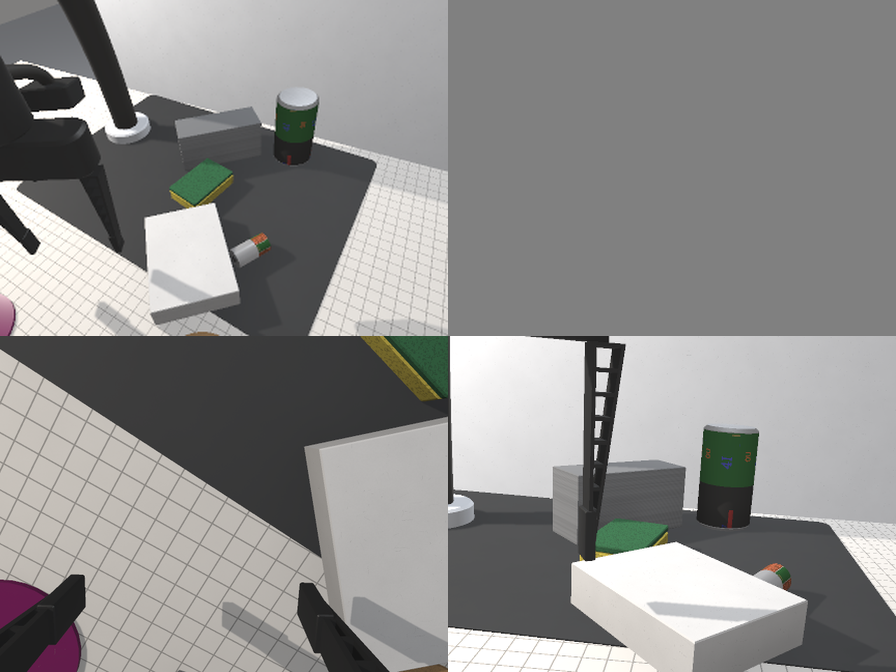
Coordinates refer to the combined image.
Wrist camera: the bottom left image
- What distance is the box near (387, 538) from the camera at?
(A) 19cm
(B) 33cm
(C) 6cm
(D) 11cm
- A
- Could you estimate how far the spot at (441, 579) is from the camera?
(A) 19cm
(B) 10cm
- A
- Along the viewing direction, how far away is the spot at (119, 484)?
(A) 42cm
(B) 22cm
- B
- Depth estimate for the coaster near (53, 655), please.
(A) 15cm
(B) 36cm
(C) 24cm
- C
- I want to know how far the spot at (309, 569) is from the camera.
(A) 23cm
(B) 45cm
- A
- How far does the spot at (211, 650) lie from the point of view of this shot?
(A) 12cm
(B) 24cm
- B
- I want to know how far the spot at (333, 379) is from the camera.
(A) 79cm
(B) 155cm
(C) 40cm
(D) 20cm
- D
- What's the distance between the coaster near (53, 655) and the box near (387, 538)?
(A) 14cm
(B) 36cm
(C) 9cm
(D) 23cm
- D
